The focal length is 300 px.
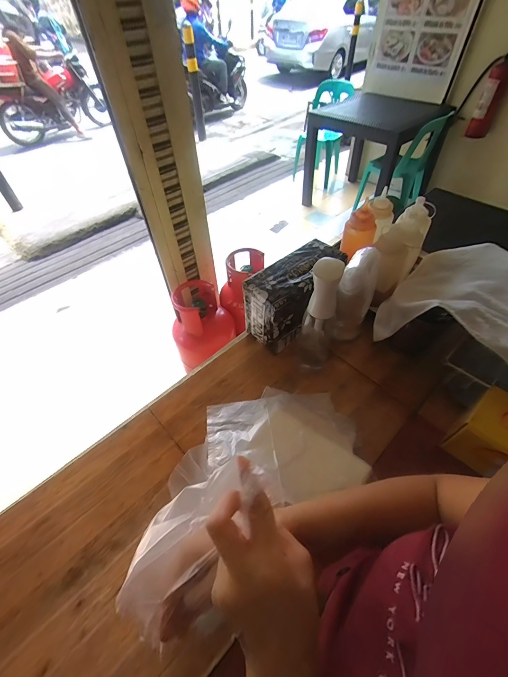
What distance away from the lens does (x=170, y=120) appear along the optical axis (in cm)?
109.8

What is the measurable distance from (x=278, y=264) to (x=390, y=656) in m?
0.62

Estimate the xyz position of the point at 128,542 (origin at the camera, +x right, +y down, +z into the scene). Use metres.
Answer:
(-0.208, 0.339, 0.506)

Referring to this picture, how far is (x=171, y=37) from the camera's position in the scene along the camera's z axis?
3.126ft

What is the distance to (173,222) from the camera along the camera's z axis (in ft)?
4.30

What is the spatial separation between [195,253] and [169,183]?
1.165 ft

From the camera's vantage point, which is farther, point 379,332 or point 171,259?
point 171,259

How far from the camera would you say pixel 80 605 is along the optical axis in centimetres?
45.4

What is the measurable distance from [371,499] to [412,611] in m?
0.14

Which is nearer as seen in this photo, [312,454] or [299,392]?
[312,454]

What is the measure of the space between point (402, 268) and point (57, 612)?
915 millimetres

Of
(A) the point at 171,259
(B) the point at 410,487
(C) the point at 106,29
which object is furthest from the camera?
(A) the point at 171,259

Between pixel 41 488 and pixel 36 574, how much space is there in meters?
0.13

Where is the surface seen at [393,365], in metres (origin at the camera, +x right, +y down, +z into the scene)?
(0.335, 0.066, 0.732)

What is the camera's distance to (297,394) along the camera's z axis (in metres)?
0.67

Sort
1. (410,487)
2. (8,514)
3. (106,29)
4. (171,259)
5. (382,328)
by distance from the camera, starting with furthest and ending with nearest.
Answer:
(171,259) > (106,29) > (382,328) > (8,514) > (410,487)

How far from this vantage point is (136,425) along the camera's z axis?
2.051 ft

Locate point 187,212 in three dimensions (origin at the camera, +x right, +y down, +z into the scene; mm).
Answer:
(-292, -556, 1344)

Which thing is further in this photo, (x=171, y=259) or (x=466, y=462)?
(x=171, y=259)

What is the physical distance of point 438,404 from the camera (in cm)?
65.3

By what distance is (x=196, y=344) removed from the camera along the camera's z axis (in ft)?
4.71

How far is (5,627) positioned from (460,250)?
109.1 cm

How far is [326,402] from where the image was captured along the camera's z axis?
0.65m
